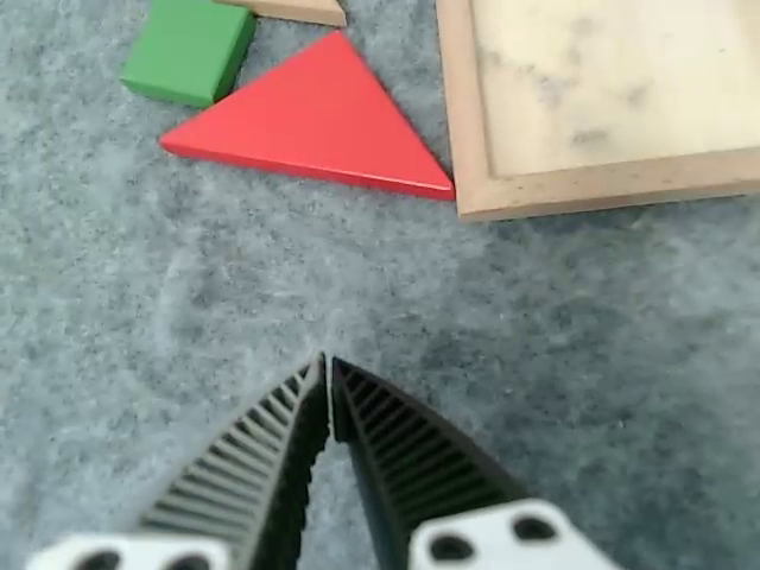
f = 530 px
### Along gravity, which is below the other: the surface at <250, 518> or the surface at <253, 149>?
the surface at <253, 149>

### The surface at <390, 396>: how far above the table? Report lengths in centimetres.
roughly 3.4 cm

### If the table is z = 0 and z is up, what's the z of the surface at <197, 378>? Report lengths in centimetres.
roughly 0.0 cm

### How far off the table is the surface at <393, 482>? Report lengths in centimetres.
roughly 5.6 cm

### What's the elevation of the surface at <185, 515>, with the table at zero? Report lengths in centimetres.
roughly 6.5 cm

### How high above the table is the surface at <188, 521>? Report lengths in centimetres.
roughly 6.6 cm

